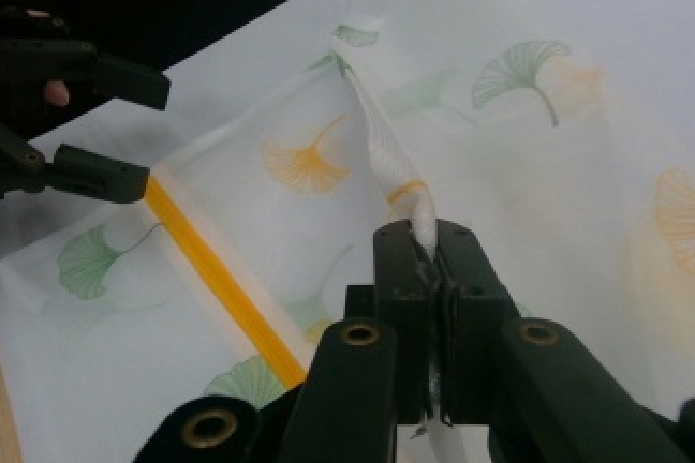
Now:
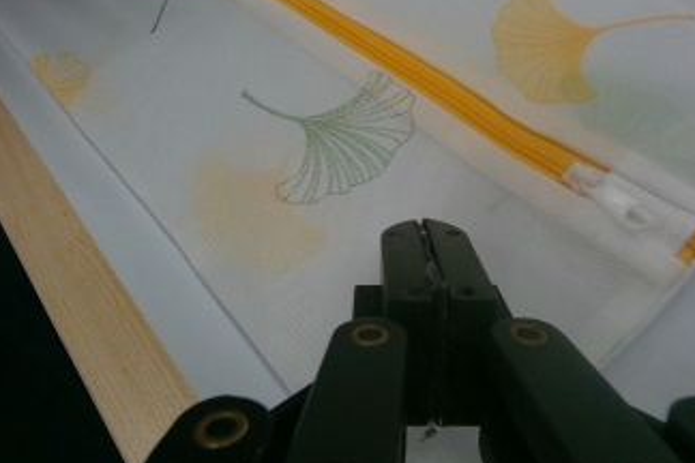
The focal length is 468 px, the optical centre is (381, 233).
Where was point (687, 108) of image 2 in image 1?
out of view
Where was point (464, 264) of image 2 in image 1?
on the gripper
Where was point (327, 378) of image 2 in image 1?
on the gripper
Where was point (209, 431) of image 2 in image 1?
on the gripper
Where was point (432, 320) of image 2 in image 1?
on the gripper
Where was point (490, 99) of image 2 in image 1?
out of view
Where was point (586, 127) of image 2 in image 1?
out of view
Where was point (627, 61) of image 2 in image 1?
out of view
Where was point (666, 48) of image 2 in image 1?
out of view
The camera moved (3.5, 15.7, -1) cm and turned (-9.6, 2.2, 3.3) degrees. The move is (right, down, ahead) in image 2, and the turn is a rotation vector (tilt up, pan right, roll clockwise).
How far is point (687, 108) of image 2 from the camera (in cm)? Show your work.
Match in image 1: out of view, so can't triangulate
Depth by eye ~ 13.1 cm
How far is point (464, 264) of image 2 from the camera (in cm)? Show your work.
Match in image 1: it moves with the camera, so can't triangulate
Depth by eye ~ 8.3 cm
